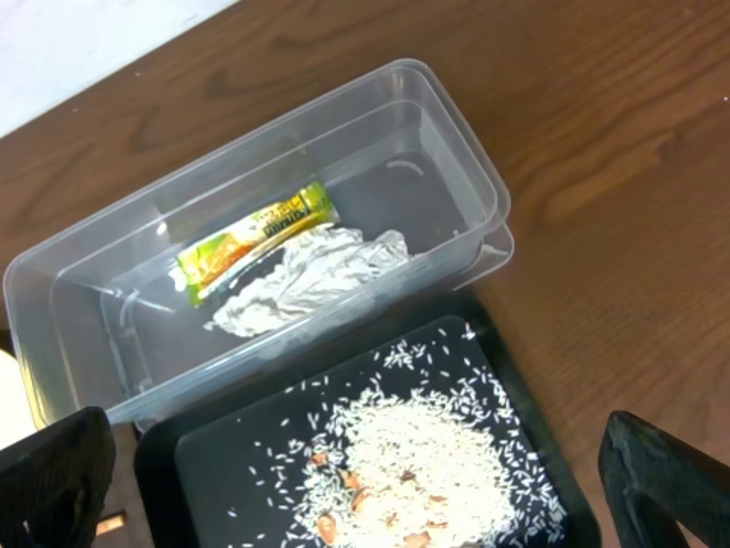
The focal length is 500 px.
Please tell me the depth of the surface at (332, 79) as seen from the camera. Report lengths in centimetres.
approx. 44.6 centimetres

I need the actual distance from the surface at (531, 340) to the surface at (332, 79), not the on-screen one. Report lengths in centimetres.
approx. 28.3 centimetres

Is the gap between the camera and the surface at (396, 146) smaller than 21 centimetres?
nope

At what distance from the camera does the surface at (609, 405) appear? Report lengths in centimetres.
approx. 34.3 centimetres

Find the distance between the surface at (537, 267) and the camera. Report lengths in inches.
approx. 14.7 inches

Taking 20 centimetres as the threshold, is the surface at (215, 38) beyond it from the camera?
yep

